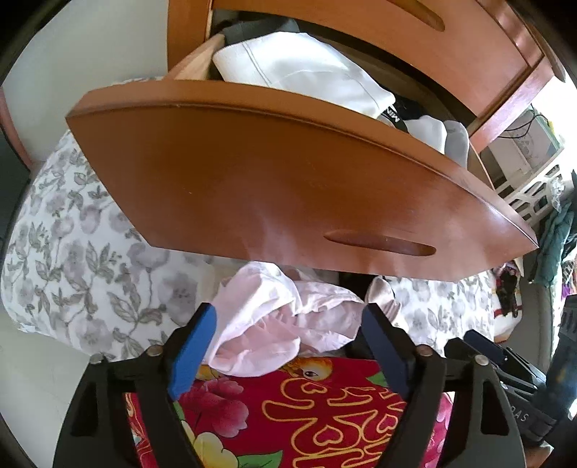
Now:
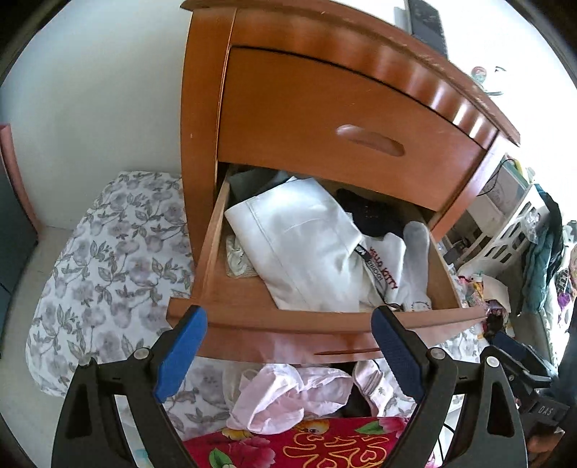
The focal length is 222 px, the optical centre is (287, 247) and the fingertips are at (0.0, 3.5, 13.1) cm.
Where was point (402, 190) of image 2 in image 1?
[442, 74]
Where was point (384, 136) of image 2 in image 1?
[421, 3]
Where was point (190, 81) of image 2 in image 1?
out of view
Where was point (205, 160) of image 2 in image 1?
[197, 11]
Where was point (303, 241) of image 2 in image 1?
[317, 84]
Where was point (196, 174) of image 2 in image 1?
[185, 24]
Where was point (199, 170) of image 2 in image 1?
[189, 19]
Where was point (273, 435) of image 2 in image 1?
[249, 378]
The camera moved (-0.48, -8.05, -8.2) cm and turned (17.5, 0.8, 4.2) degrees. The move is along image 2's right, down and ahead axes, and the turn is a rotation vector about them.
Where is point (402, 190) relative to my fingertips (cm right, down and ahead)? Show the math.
Same point in image 1: (442, 74)
Lens distortion: too large to triangulate
Depth by eye ≈ 29.4 cm
Right of the camera ≈ 17.4 cm
Down from the camera ≈ -8.5 cm
From the fingertips = (right, down, depth) − fingertips = (17.4, -8.5, 29.4) − (0.0, 3.5, 13.1) = (17.4, -12.0, 16.3) cm
Between the fingers? no
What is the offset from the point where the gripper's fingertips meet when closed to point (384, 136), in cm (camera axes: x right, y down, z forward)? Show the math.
Same point in image 1: (421, 3)
Lens distortion: too large to triangulate
Depth by eye ≈ 23.1 cm
Right of the camera ≈ 12.0 cm
Down from the camera ≈ -13.8 cm
From the fingertips = (right, down, depth) − fingertips = (12.0, -13.8, 23.1) − (0.0, 3.5, 13.1) = (12.0, -17.3, 10.0) cm
Between the fingers? no
